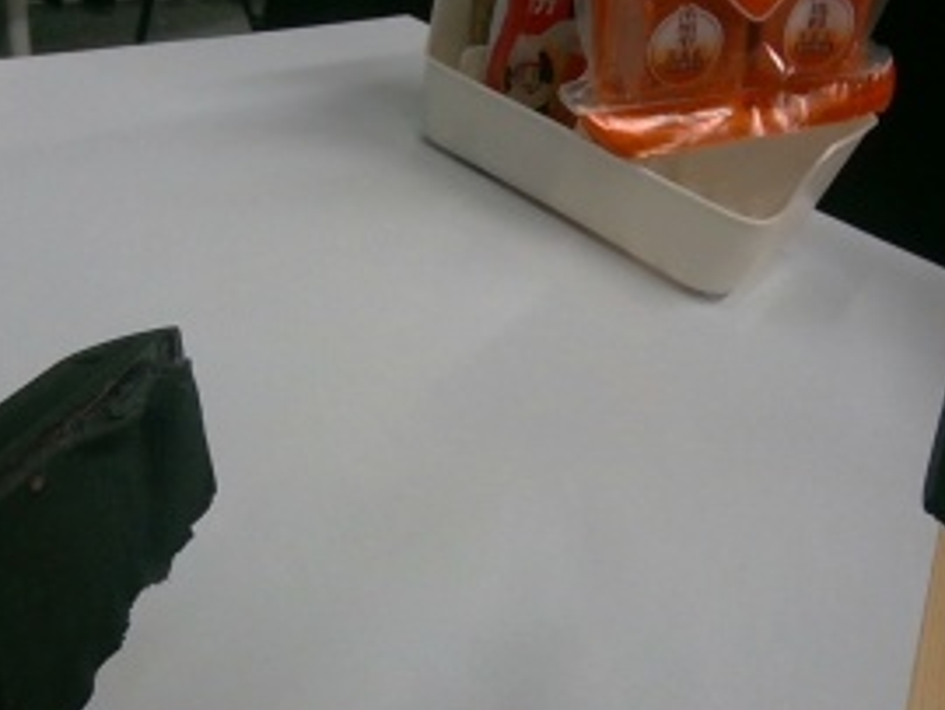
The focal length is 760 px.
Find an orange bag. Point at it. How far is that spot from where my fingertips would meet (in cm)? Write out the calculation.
Where the fingertips would meet: pixel (555, 387), depth ≈ 11.4 cm
Orange bag: pixel (733, 54), depth ≈ 36.3 cm
Forward = object depth − fingertip depth = 36.3 − 11.4 = 24.9 cm
Right of the fingertips ≈ 10.7 cm
Down from the fingertips ≈ -14.3 cm
Total distance = √(forward² + right² + down²) = √(24.9² + 10.7² + (-14.3)²) = 30.6 cm
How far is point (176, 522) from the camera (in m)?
0.082
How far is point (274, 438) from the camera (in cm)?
24.4
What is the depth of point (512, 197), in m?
0.430
